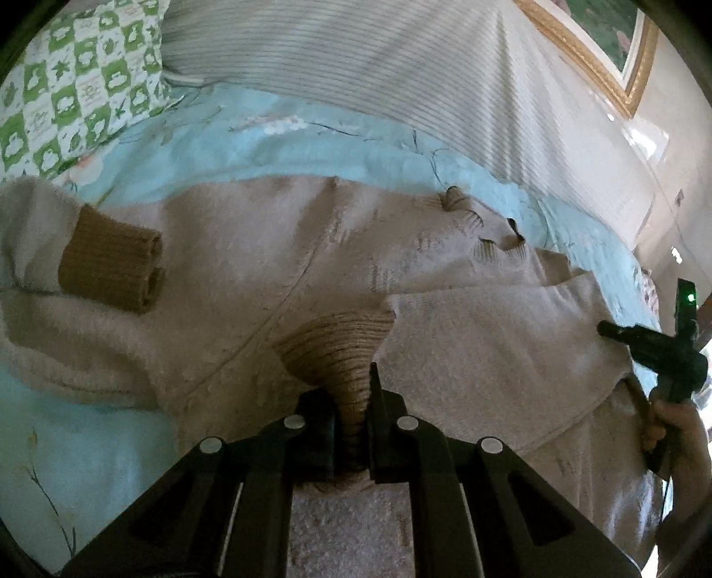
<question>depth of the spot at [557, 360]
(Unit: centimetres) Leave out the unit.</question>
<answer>18.4</answer>
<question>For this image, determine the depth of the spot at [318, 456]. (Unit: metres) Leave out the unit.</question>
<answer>0.068</answer>
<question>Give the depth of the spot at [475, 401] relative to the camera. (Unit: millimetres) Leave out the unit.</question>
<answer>142</answer>
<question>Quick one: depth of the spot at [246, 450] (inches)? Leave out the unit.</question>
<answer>2.7</answer>
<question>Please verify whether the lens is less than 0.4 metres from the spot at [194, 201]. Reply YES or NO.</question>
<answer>YES</answer>
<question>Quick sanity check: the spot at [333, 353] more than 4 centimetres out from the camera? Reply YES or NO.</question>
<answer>YES</answer>
